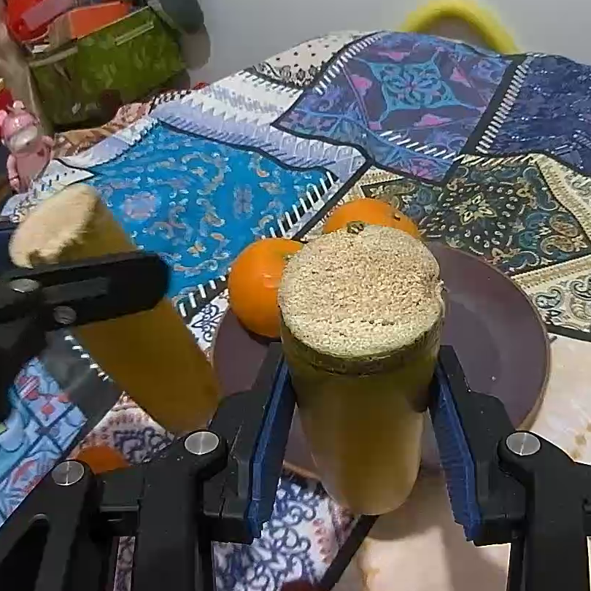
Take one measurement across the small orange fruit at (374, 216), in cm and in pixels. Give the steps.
True span ~ 5.1 cm
Edges: (330, 214), (410, 219)
Span in pixels = sqrt((410 - 330)**2 + (219 - 214)**2) = 80 px
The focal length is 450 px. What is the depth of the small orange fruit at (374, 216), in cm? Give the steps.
Distance = focal length * true span / span in pixels = 450 * 5.1 / 80 = 28.7 cm
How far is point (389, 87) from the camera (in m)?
0.491
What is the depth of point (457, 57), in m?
0.534
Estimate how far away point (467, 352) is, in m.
0.256
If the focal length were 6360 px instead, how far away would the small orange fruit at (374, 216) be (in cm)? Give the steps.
Distance = focal length * true span / span in pixels = 6360 * 5.1 / 80 = 405.4 cm
